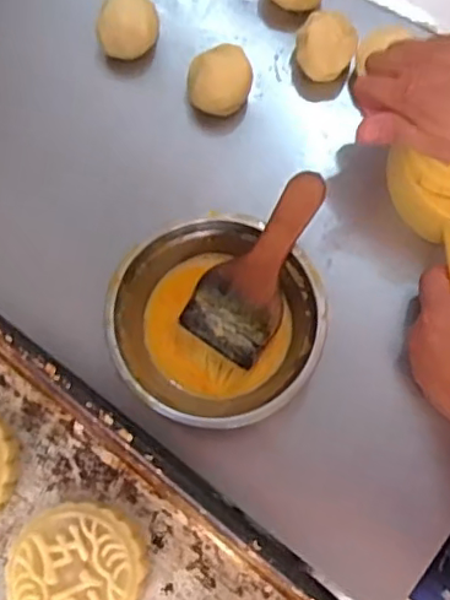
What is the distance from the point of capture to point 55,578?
327 mm

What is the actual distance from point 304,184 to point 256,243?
2.31 inches

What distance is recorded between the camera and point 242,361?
1.786ft

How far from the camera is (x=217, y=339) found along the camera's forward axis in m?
0.545

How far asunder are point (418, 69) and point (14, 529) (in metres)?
0.405

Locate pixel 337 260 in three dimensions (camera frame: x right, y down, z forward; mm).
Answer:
(95, -33, 576)

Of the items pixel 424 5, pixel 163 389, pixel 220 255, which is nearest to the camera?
pixel 163 389

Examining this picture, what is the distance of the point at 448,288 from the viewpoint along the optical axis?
52.0 cm

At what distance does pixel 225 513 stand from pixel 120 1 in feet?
1.510

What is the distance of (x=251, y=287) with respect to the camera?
1.762 ft

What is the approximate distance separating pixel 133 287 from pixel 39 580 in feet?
0.853

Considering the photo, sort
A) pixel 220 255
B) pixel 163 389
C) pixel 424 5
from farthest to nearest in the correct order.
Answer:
pixel 424 5 > pixel 220 255 > pixel 163 389

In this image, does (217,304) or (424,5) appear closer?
(217,304)

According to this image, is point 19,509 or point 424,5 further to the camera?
point 424,5

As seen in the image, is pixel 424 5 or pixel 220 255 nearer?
pixel 220 255

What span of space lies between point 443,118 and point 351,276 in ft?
0.490

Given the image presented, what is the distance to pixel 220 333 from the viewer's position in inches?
21.43

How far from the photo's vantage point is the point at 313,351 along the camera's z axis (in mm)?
521

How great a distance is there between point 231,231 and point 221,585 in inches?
11.18

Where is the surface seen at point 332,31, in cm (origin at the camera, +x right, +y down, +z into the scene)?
(9.1, -22.7, 58.3)

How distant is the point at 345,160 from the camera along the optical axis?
0.608 m

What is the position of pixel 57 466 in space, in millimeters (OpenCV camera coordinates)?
(-90, 89, 361)

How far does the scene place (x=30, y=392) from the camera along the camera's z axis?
0.368 metres
